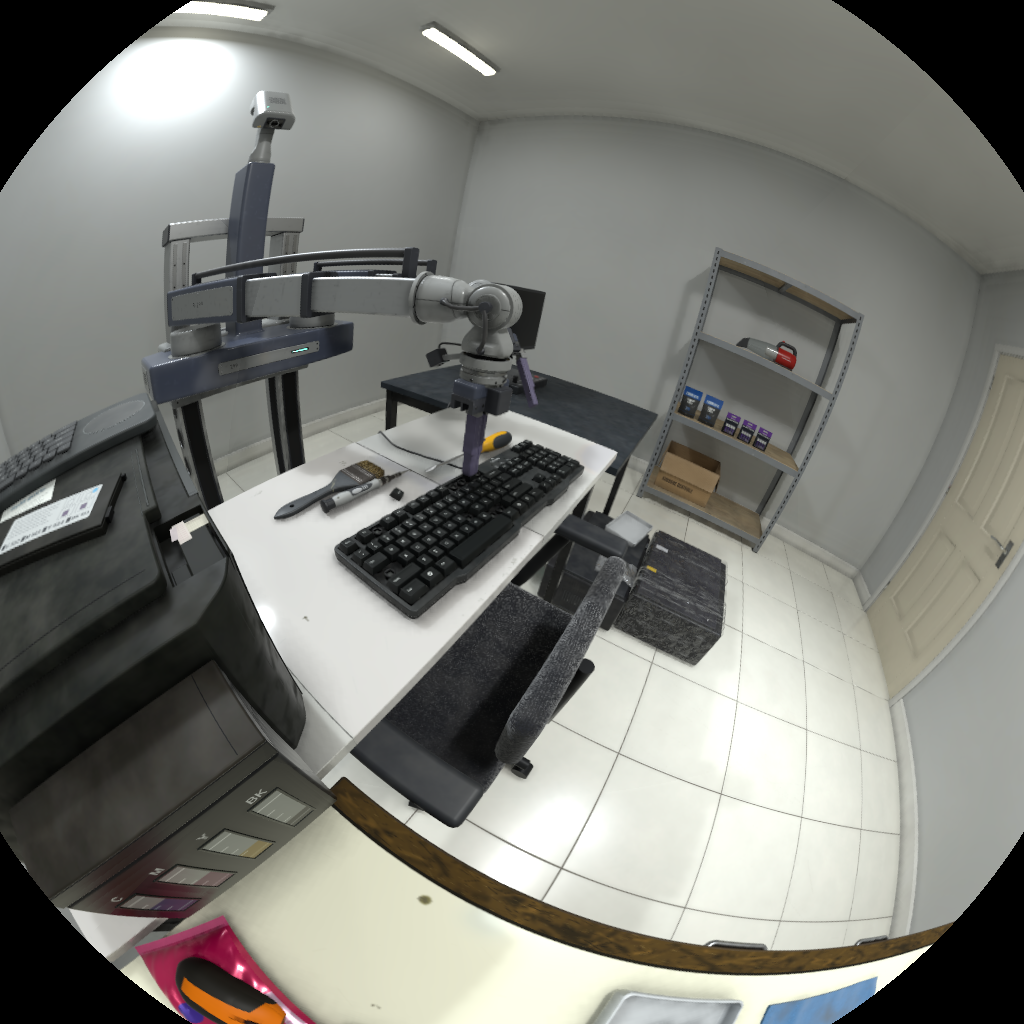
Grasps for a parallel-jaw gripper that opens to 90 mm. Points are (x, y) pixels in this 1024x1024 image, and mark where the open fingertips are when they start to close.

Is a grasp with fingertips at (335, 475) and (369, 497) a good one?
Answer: Yes

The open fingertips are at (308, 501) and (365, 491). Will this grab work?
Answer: No

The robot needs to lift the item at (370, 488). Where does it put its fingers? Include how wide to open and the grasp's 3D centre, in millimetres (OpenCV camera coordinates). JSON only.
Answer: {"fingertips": [[320, 485], [356, 507]], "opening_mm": 87, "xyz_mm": [-251, -23, 482]}

